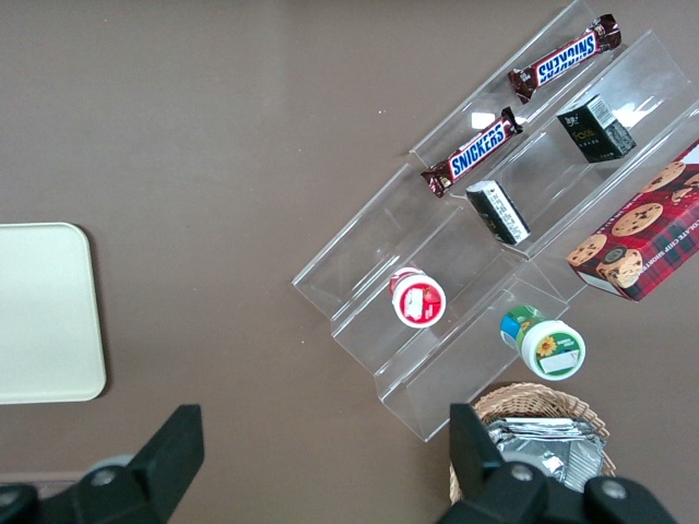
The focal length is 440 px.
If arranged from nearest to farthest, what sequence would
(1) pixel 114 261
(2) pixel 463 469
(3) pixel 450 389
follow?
(2) pixel 463 469, (3) pixel 450 389, (1) pixel 114 261

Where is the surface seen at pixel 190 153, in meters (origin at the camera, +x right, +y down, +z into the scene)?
(-0.219, -0.139, 0.574)

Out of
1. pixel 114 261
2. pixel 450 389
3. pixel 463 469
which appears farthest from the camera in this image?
pixel 114 261

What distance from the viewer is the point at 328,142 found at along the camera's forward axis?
57.7 cm

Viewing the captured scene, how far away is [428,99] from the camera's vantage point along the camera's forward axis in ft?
1.887

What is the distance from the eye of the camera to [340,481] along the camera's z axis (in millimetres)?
646

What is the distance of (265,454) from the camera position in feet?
2.082

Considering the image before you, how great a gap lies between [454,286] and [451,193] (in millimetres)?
130

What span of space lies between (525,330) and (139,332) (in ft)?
1.651

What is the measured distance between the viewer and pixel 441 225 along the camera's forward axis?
23.33 inches

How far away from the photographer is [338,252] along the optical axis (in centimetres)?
59.6

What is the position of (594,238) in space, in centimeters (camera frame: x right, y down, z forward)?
(22.8, -1.9, 41.7)

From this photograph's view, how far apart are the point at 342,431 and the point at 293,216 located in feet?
1.052

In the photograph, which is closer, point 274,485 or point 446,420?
point 446,420

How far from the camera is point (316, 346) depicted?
61.6 cm

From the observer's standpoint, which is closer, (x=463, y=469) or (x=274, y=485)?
(x=463, y=469)

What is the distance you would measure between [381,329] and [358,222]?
0.149 m

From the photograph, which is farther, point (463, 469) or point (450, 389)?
point (450, 389)

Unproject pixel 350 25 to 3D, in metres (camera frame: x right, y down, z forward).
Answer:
(-0.008, -0.300, 0.560)

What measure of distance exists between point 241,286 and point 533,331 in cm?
38.5

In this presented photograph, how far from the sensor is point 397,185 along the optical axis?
58.5 cm

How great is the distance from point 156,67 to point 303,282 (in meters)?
0.334

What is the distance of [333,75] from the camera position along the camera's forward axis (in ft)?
1.859
